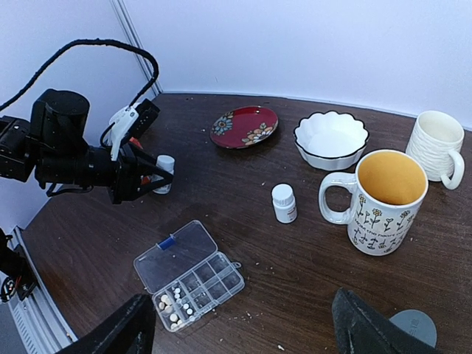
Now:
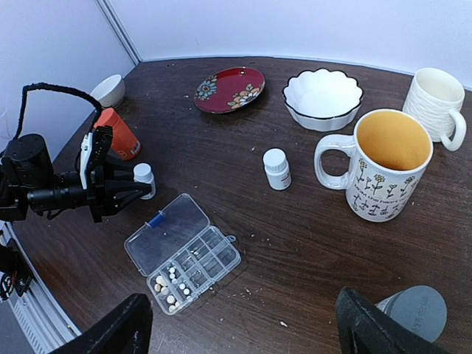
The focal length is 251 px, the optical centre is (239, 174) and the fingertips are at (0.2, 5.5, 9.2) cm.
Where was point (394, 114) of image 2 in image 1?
[394, 154]
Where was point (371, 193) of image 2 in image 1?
[369, 227]
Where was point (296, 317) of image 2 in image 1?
[293, 342]
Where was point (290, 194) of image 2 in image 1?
[295, 227]
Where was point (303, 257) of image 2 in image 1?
[303, 286]
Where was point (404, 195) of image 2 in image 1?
[401, 229]
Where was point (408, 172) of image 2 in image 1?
[403, 206]
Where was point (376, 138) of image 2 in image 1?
[375, 175]
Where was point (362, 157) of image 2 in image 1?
[361, 193]
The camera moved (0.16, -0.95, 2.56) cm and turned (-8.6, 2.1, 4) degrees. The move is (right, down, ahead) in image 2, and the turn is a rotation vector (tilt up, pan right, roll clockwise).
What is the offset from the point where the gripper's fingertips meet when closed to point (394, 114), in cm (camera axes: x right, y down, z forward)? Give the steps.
Match in image 1: (394, 154)
Lens distortion: too large to triangulate
Estimated depth ≈ 23.7 cm
Right of the camera ≈ 17.4 cm
Down from the camera ≈ -6.7 cm
Offset = (right, down, depth) - fingertips = (17.4, -6.7, 23.7) - (0.2, 5.5, 9.2) = (17.2, -12.2, 14.5) cm
Between the fingers? no
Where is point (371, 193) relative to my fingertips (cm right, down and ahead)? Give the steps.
Match in image 1: (369, 227)
Lens distortion: too large to triangulate
Estimated depth ≈ 24.2 cm
Right of the camera ≈ 14.1 cm
Down from the camera ≈ 2.0 cm
Offset = (right, down, depth) - fingertips = (14.1, 2.0, 24.2) - (0.2, 5.5, 9.2) = (13.9, -3.5, 15.0) cm
Between the fingers? no
